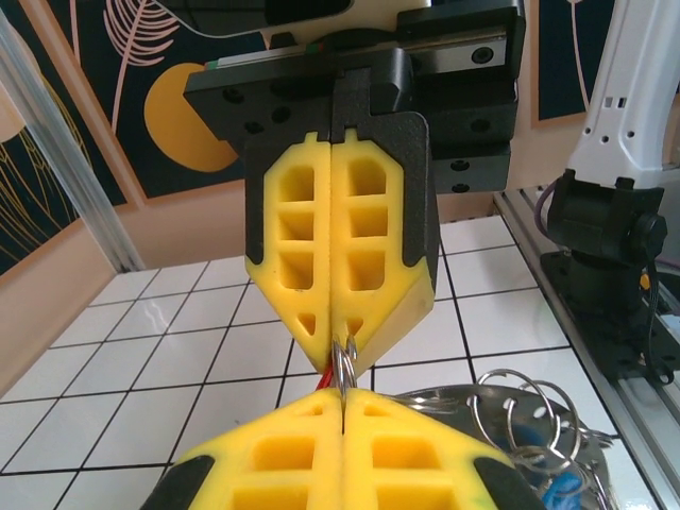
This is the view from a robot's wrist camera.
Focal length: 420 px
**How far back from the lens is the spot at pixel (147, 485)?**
approximately 389mm

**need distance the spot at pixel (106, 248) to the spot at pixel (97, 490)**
approximately 546mm

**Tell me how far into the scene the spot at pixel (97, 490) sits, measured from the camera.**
approximately 396mm

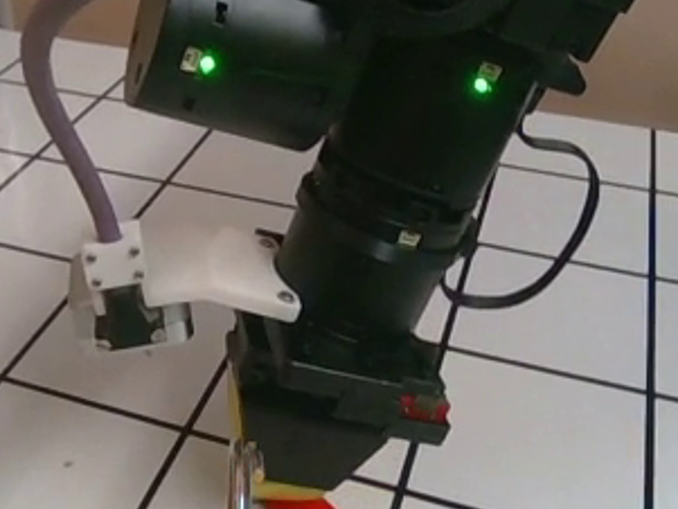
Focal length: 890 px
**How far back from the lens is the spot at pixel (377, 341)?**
approximately 309mm

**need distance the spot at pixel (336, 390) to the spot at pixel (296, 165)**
approximately 335mm

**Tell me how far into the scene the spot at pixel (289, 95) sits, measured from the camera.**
approximately 255mm

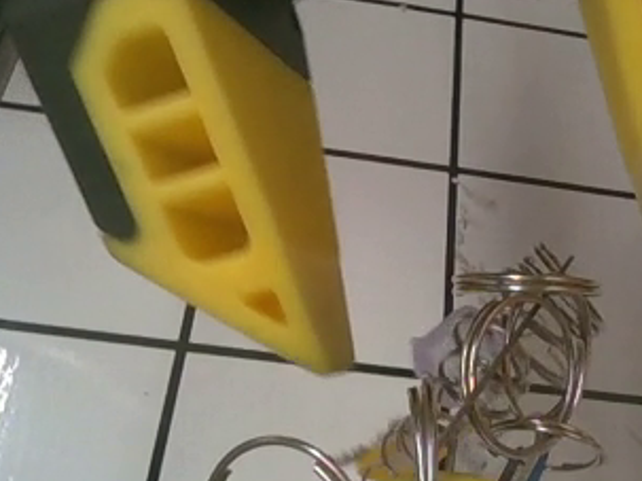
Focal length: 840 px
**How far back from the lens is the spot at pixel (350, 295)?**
approximately 335mm

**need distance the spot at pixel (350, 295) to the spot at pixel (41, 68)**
approximately 226mm

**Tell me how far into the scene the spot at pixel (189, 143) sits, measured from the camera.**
approximately 125mm

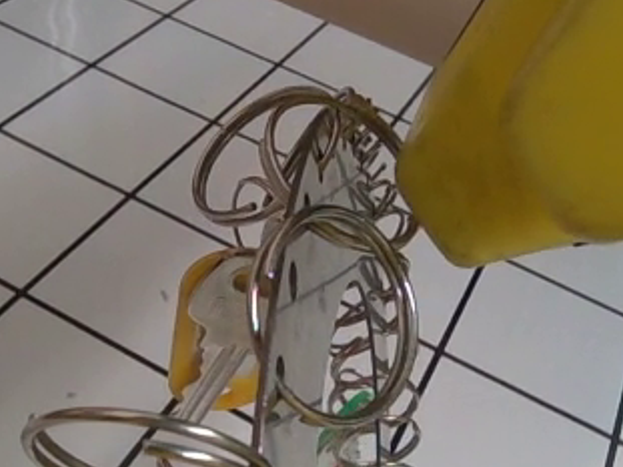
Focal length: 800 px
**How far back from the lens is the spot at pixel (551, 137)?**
approximately 66mm

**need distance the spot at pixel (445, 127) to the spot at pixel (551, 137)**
approximately 17mm

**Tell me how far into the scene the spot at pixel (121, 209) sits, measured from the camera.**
approximately 460mm

